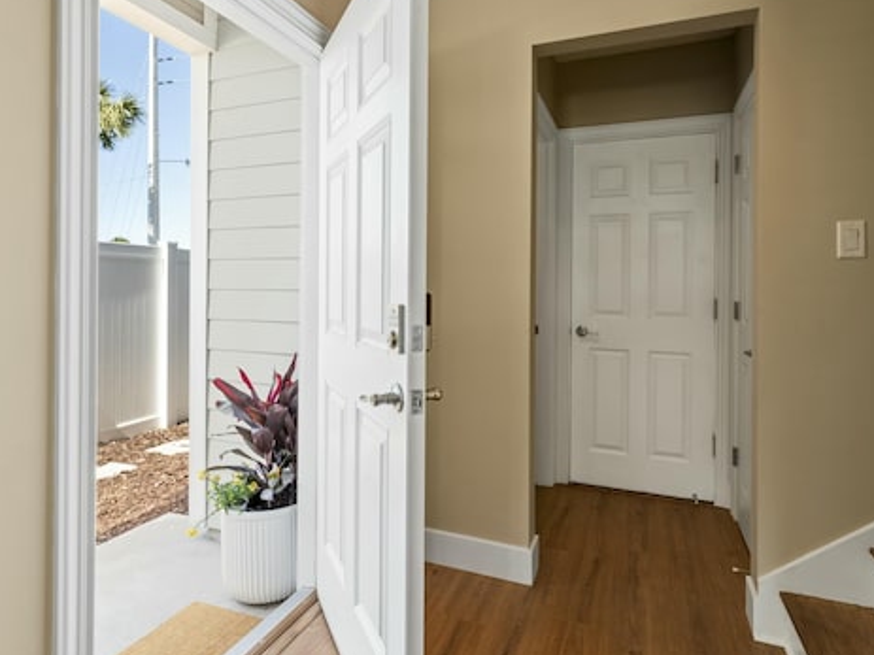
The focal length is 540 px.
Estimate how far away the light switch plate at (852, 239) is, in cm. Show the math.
Opposite edges: (851, 219), (850, 259)
Actual size: about 12.5 cm
Size in the image = sqrt((851 - 850)^2 + (259 - 219)^2) = 40 px
Depth = focal length * actual size / size in the image = 540 * 12.5 / 40 = 168.8 cm
